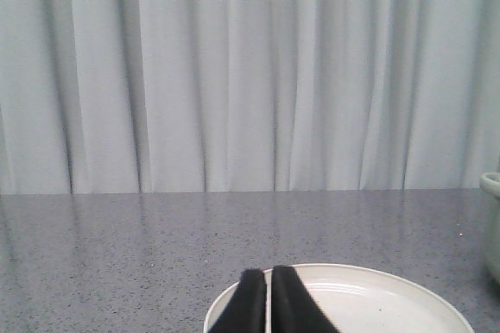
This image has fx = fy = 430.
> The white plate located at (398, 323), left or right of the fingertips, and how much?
Right 11.2 centimetres.
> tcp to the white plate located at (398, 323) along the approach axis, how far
About 18.6 centimetres.
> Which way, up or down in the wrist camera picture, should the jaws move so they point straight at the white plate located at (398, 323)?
Down.
